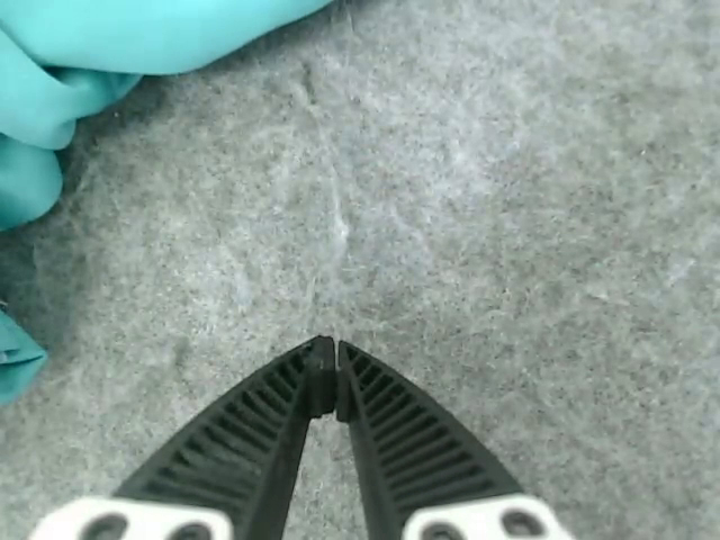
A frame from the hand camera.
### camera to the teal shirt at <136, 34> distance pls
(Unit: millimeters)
It's roughly 117 millimeters from the lens.

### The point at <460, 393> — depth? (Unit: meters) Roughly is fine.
0.14 meters or so.

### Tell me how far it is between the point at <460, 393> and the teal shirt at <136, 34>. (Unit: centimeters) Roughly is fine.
Roughly 12 centimeters in a straight line.

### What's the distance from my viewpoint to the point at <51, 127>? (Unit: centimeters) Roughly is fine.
About 12 centimeters.

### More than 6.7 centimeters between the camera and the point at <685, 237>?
Yes.

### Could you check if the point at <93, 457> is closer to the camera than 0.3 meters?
Yes.

